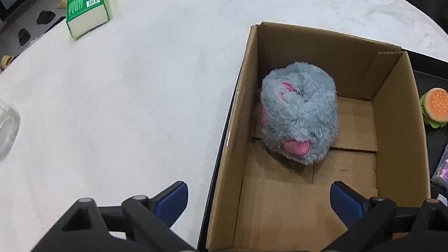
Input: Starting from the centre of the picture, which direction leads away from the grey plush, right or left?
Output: Left.
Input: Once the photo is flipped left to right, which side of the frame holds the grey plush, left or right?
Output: Left.
